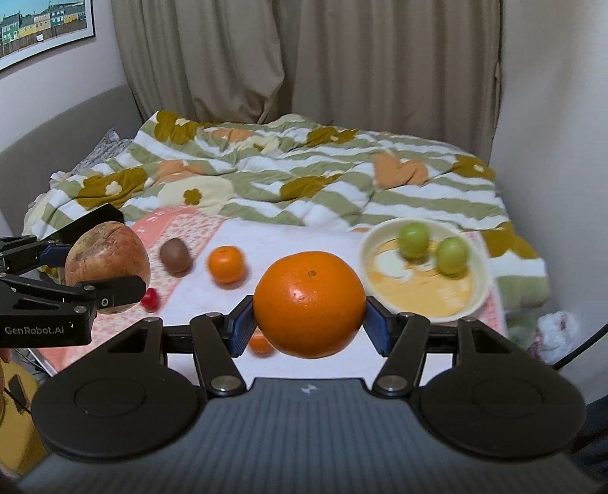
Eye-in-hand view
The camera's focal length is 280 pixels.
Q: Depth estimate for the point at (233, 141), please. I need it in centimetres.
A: Its depth is about 117.3 cm.
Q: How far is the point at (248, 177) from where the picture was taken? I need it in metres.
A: About 0.987 m.
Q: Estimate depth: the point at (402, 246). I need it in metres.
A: Depth: 0.398 m.
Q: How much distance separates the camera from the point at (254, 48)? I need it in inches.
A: 45.5 in from the camera.
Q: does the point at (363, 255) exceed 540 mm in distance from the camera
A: nope
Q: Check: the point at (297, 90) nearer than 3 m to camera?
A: yep
